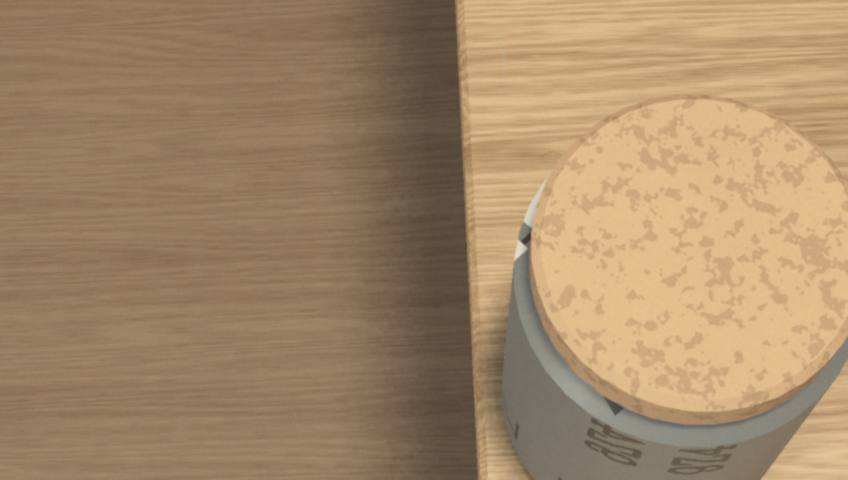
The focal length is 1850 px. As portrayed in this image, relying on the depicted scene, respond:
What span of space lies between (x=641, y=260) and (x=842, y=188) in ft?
0.149

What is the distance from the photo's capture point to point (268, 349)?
3.886 ft

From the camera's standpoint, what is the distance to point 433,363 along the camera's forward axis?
1.180 metres

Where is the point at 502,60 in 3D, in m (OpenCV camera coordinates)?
(0.023, -0.052, 0.535)

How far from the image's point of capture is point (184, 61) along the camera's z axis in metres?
1.253

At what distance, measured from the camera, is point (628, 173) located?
0.390m

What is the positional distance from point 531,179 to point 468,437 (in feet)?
2.153

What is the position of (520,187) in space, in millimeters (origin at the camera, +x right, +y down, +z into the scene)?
(27, -15, 522)

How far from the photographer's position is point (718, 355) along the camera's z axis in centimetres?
37.6

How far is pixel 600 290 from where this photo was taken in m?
0.381

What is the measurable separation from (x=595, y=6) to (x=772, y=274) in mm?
177

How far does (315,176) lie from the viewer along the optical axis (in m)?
1.224

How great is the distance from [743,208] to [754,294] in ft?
0.062

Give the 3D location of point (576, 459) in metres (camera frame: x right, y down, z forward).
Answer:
(0.036, 0.051, 0.434)

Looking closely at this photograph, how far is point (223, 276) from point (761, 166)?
837mm

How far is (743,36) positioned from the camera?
21.13 inches

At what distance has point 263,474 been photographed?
3.797 feet
